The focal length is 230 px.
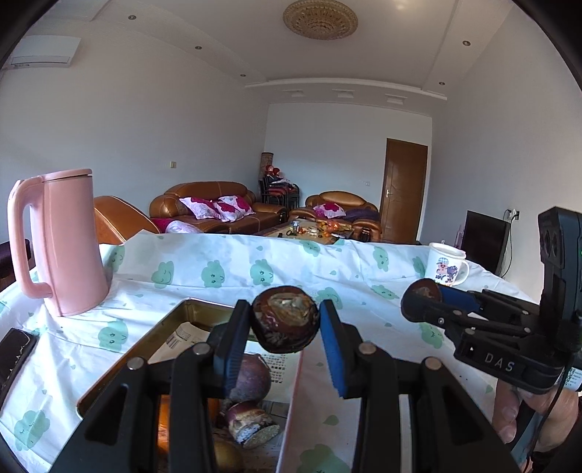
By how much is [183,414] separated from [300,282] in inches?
15.31

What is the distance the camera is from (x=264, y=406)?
15.9 cm

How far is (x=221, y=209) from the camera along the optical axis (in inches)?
107.14

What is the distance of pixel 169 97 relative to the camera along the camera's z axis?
2.205m

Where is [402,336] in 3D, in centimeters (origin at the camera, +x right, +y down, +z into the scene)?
(16.4, 14.3, 27.6)

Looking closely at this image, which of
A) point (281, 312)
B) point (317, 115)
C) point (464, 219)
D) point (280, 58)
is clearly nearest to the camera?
point (281, 312)

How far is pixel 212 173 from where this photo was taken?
3337mm

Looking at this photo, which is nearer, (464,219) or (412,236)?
(464,219)

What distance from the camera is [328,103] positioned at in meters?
4.157

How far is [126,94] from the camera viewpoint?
5.264 ft

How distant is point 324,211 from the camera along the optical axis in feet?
12.077

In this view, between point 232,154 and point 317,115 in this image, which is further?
point 317,115

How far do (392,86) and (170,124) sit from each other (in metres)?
3.474

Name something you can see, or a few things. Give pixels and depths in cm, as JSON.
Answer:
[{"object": "brown fruit", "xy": [285, 320], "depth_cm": 10.3}, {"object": "tin tray", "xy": [202, 310], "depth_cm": 25.1}]

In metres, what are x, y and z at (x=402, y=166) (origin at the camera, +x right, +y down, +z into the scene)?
(2.229, -1.409, 3.951)

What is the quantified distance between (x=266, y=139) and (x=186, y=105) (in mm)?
2414

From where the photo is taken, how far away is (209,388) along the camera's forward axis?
0.060 m

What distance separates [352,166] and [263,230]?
2.404m
